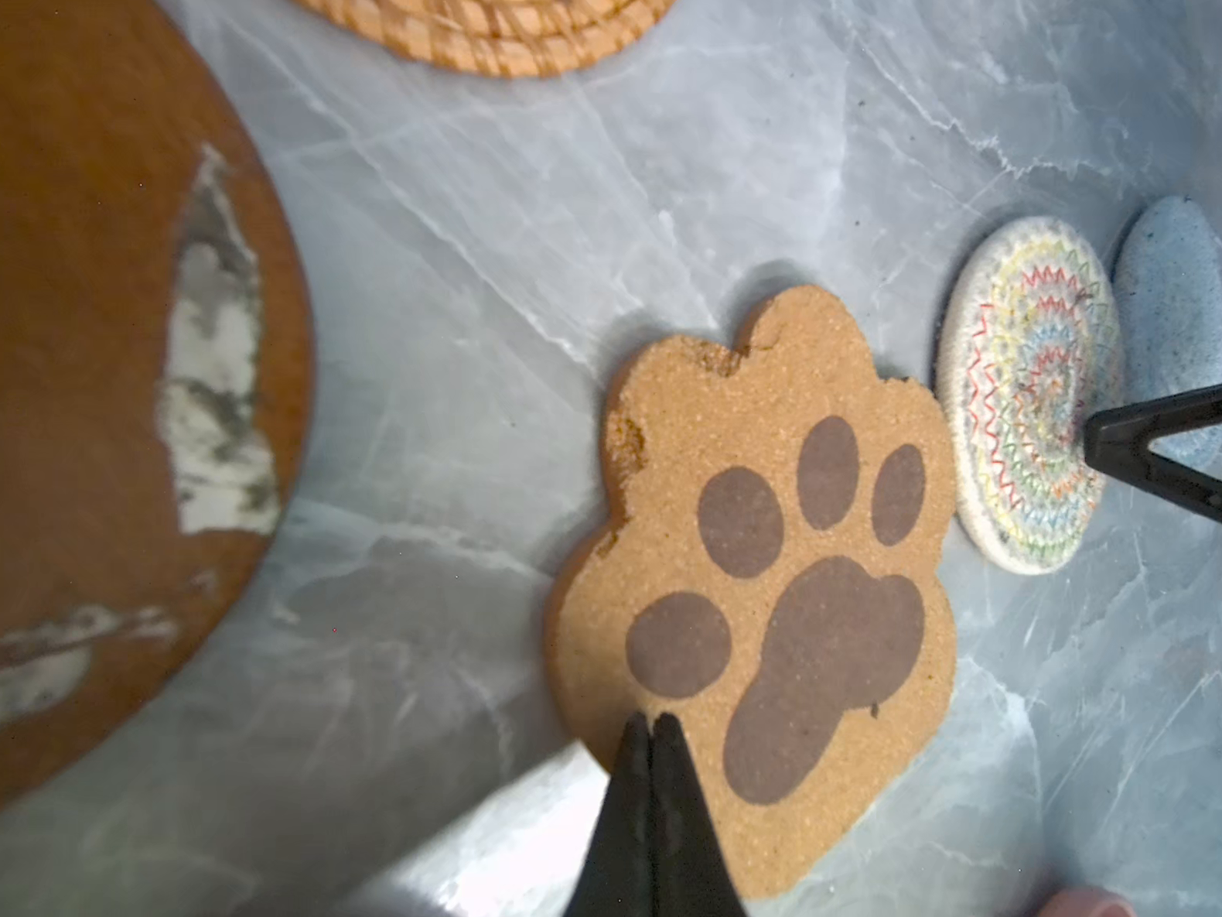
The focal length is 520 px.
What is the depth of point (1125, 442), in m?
0.165
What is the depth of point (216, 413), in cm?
6.5
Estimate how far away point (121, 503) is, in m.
0.061
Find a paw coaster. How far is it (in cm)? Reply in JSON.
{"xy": [758, 556], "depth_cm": 11.3}
